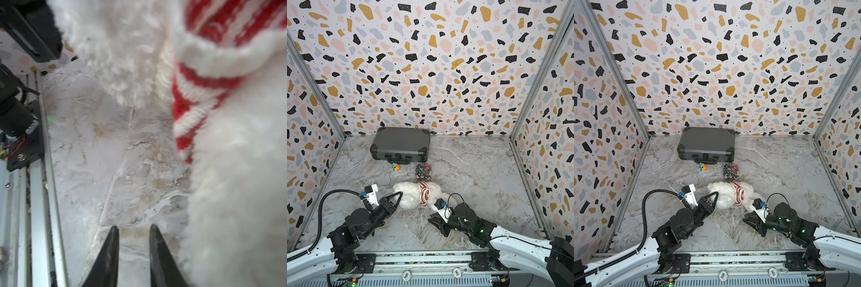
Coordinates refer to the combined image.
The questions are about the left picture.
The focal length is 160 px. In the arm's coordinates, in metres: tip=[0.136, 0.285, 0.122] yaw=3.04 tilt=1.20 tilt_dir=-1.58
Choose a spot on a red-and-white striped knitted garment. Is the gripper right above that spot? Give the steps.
Red-and-white striped knitted garment: pixel (194, 104)
Spot straight below the gripper: (156, 261)
Error right in the image ≈ 0.043 m
Error up in the image ≈ 0.039 m
Image right, in the arm's axes = (cos(yaw), sin(yaw)) = (cos(3.04), sin(3.04)) = (-0.995, 0.101)
Image up, in the arm's axes = (-sin(yaw), cos(yaw)) = (-0.101, -0.995)
Move = error right · image right + error up · image up = 0.043 · (-0.995, 0.101) + 0.039 · (-0.101, -0.995) = (-0.047, -0.034) m
Goal = tip + move = (0.136, 0.285) + (-0.047, -0.034) = (0.089, 0.251) m
Length of the move = √((-0.047)² + (-0.034)²) = 0.058 m
Lined up (within 0.02 m)? 0.058 ≥ 0.02, so no
